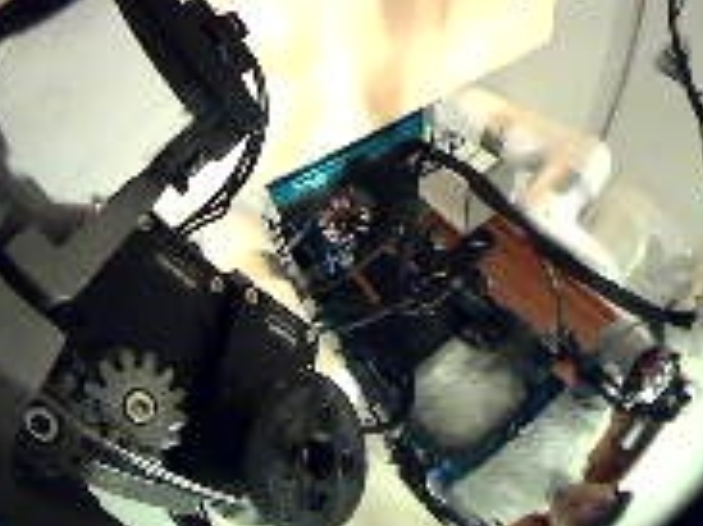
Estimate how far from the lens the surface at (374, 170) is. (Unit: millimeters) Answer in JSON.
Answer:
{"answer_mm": 544}
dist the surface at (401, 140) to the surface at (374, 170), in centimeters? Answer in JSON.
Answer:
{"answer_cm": 7.9}
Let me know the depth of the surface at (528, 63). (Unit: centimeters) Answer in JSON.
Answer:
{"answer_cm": 91.8}
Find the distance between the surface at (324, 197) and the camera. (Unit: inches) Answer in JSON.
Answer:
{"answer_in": 20.8}
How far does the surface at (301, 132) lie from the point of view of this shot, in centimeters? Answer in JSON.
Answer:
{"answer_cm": 33.6}
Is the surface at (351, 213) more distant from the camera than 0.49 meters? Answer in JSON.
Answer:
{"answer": true}
